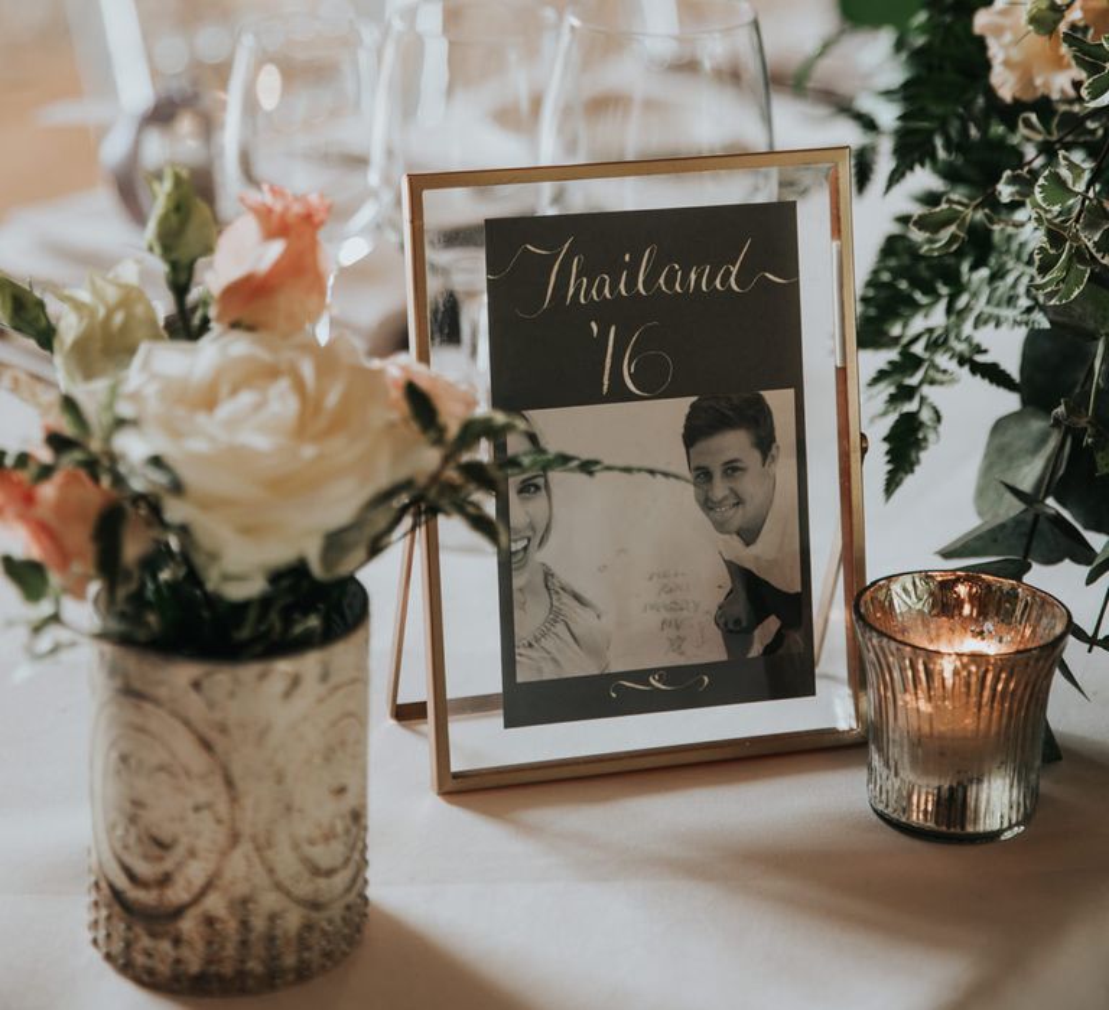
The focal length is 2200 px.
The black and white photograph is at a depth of 0.629 m.
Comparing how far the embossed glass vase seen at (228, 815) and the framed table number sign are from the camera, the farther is the framed table number sign.
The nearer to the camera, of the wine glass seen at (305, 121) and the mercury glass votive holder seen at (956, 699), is the mercury glass votive holder.
